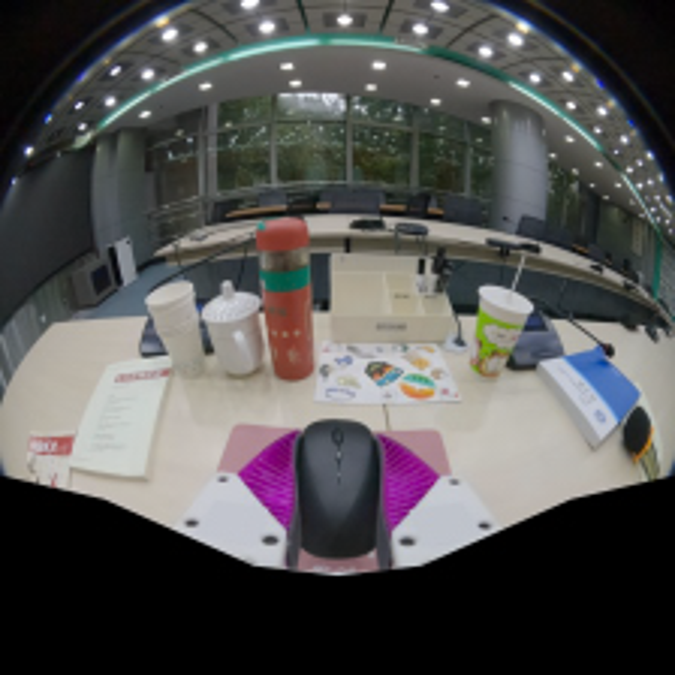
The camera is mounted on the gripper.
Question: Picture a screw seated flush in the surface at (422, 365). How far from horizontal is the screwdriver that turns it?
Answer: about 89 degrees

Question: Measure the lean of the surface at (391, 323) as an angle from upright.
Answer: about 5 degrees

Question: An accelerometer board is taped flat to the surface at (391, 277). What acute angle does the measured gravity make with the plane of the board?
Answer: about 56 degrees

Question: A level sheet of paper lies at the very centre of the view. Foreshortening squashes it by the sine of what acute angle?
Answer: about 33 degrees

